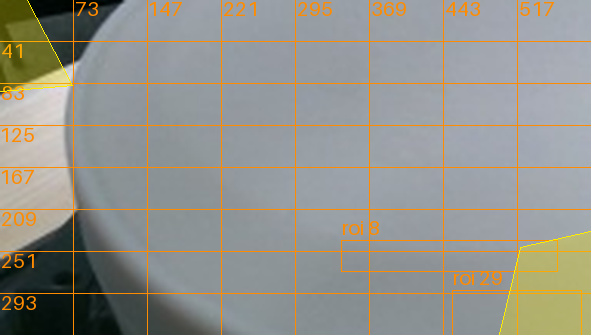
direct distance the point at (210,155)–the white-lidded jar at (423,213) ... 0.8 in
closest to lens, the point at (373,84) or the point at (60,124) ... the point at (373,84)
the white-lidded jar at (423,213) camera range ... 2.2 in
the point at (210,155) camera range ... 2.4 in
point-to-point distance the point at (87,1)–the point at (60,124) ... 22.9 in
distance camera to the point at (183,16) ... 2.9 in
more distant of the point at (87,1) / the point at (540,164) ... the point at (87,1)
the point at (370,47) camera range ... 2.8 in
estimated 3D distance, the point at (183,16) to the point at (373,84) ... 0.9 in
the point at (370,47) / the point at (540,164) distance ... 0.9 in
